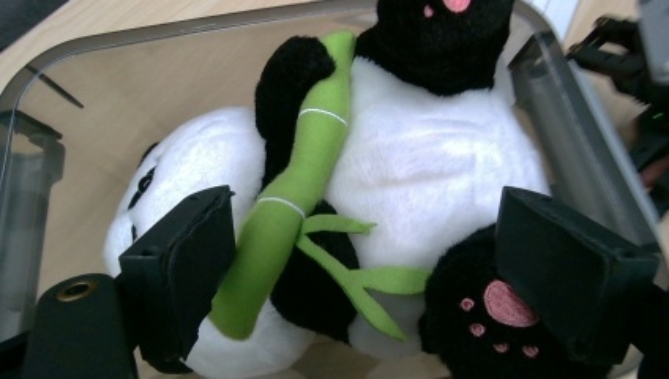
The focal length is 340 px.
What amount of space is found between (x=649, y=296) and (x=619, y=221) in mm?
85

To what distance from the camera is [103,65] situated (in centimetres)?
15.7

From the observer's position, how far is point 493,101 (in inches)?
5.81

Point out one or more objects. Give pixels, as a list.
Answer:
- clear grey box [560, 150]
- black-and-white panda plush [426, 166]
- green bamboo stalk [300, 190]

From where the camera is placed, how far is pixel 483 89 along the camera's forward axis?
0.148m

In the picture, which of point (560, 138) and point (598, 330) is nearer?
point (598, 330)

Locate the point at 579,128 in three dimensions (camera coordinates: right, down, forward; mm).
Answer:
(100, -25, 139)

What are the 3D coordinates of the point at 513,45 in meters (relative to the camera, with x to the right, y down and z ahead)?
(0.086, -0.069, 0.163)

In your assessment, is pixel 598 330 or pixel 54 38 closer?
pixel 598 330

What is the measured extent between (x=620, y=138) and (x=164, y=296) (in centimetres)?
34.2

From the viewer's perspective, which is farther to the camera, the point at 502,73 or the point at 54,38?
the point at 54,38

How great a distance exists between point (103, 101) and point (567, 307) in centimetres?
20.7

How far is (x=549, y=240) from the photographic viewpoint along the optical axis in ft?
0.242

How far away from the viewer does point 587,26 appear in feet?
1.015

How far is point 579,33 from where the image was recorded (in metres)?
0.307

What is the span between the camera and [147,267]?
0.205ft

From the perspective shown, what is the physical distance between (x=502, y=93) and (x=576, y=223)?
9.9 centimetres

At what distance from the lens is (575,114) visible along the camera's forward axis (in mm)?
140
